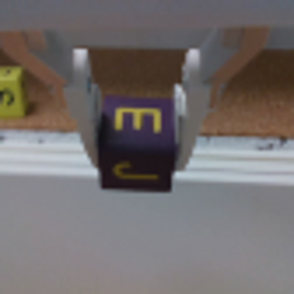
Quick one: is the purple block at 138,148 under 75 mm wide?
yep
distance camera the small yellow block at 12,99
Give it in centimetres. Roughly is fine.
Approximately 32 cm.
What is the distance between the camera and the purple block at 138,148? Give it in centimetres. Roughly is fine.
It's about 18 cm away.
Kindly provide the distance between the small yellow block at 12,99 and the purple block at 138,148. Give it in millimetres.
About 182 mm.
